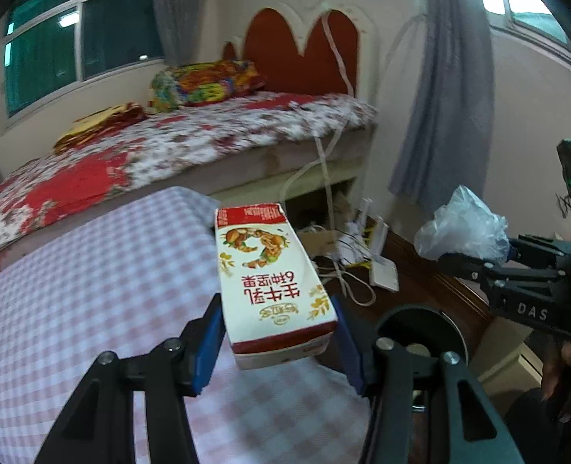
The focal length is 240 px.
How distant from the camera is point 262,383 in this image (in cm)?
16.4

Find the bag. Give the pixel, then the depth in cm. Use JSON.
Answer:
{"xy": [465, 226], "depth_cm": 14.3}

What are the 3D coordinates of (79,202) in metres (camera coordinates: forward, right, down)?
(0.357, -0.435, -0.066)

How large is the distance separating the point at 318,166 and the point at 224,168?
12.55 inches

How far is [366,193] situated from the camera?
97.0 cm

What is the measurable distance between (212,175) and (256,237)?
1.482 ft

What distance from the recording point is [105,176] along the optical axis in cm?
38.9

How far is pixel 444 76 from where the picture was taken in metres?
0.391

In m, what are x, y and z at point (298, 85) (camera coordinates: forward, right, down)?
(0.968, 0.067, -0.697)

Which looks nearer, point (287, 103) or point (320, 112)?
point (320, 112)

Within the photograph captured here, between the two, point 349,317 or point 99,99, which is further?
point 99,99

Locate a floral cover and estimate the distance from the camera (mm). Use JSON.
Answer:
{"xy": [148, 157], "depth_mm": 435}

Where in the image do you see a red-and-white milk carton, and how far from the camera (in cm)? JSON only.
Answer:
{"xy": [270, 276], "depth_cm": 11.5}

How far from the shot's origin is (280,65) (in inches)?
39.44

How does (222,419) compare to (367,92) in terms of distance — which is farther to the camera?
(367,92)

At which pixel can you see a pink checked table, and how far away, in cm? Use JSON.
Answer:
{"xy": [90, 303], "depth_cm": 21.4}

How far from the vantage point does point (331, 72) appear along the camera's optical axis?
0.791 metres

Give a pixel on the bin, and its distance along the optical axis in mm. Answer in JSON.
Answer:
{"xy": [423, 334], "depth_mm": 465}

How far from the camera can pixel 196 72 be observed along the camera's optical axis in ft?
3.438

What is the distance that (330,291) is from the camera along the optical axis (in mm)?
776

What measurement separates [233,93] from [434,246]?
128.9 centimetres

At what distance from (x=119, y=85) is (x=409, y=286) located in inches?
91.95
